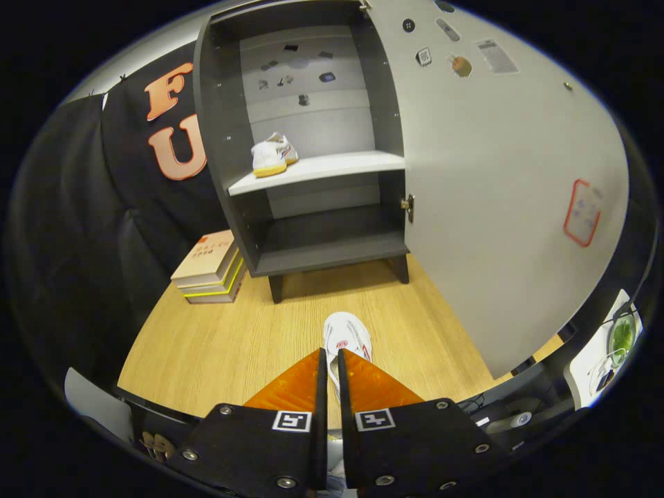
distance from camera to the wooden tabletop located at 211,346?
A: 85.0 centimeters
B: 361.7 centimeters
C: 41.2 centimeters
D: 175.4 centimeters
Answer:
C
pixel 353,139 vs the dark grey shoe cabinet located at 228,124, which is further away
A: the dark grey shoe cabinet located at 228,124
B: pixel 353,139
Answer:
B
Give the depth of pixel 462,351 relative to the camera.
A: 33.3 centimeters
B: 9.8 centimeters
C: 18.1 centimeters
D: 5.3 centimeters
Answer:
A
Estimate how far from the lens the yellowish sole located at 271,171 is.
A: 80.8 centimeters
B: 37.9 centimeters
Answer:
B
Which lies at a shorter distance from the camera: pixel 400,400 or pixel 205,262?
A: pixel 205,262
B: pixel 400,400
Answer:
B
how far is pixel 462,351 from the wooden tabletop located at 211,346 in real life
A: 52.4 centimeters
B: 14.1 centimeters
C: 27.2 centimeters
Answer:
A
